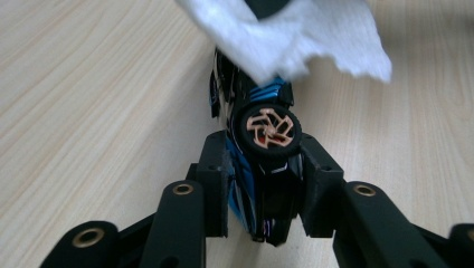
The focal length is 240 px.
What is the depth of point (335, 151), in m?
0.15
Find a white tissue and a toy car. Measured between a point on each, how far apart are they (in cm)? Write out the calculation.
White tissue: at (271, 51), depth: about 7.8 cm
Toy car: at (250, 106), depth: about 8.8 cm
Difference in the image plane: about 1.8 cm
Depth difference = 8.8 - 7.8 = 1.0 cm
Straight-line distance = sqrt(difference in the image plane^2 + depth difference^2) = sqrt(1.8^2 + 1.0^2) = 2.1 cm
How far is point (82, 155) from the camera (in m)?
0.15
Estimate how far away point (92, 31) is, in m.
0.21
